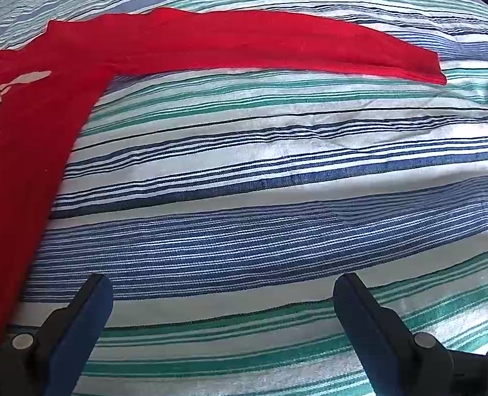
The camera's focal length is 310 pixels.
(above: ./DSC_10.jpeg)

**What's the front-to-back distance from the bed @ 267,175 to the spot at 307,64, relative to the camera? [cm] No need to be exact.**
Around 7 cm

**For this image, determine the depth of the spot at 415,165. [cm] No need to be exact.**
Around 18 cm

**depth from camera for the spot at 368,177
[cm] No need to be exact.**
Around 18 cm

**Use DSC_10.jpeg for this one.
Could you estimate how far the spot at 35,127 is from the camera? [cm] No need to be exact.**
Around 24 cm

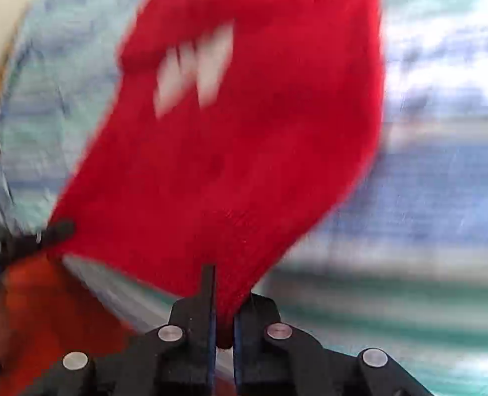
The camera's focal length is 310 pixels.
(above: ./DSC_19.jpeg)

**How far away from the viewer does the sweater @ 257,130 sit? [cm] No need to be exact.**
Around 22 cm

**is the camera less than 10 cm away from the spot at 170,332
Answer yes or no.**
Yes

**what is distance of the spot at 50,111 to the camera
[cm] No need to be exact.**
Around 68 cm

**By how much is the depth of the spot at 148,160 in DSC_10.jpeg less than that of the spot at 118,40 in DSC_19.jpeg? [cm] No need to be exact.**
31 cm

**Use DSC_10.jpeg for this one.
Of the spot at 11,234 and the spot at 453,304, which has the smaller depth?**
The spot at 453,304

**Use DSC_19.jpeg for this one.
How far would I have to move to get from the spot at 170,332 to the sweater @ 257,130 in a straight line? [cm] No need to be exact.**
Around 16 cm

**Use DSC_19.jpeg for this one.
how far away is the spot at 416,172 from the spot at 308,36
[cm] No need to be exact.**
Around 13 cm

